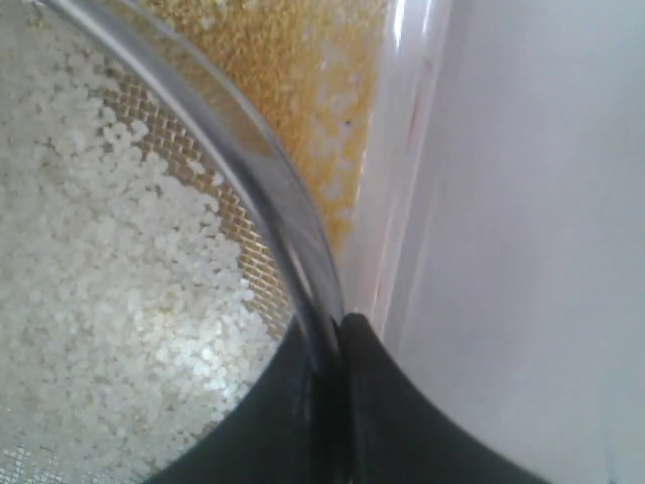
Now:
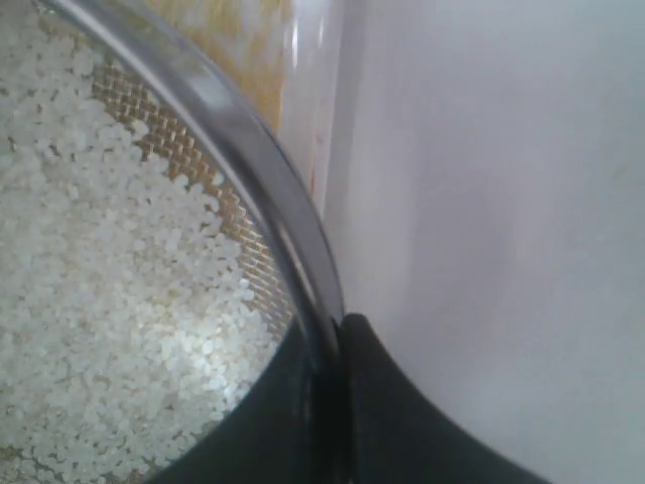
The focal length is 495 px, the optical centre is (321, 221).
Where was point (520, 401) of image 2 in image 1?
[603, 361]
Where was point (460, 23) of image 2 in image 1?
out of view
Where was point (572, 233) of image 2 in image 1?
out of view
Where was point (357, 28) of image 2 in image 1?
out of view
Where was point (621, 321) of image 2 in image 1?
out of view
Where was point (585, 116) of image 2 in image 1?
out of view
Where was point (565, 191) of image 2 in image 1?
out of view
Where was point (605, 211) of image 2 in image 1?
out of view
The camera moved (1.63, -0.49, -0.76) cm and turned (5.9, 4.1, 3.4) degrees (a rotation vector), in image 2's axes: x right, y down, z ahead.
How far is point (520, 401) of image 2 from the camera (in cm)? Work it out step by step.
Match in image 1: (603, 361)
Lens distortion: small
Corrected for the turn = (603, 361) rotated by (-5.9, -4.1, -3.4) degrees = (575, 395)
Disparity in x = 575 − 520 = 55 px
Pixels from centre = 575 − 321 = 254 px
Depth = (focal length × move right − pixels from centre × move ahead) ÷ disparity = (495 × 1.63 − 254 × (-0.76)) ÷ 55 = (806.85 − (-193.04)) ÷ 55 = 999.89 ÷ 55 = 18.2 cm
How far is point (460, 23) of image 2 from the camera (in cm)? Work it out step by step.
Match in image 1: out of view, so can't triangulate
Estimated depth ≈ 16.0 cm
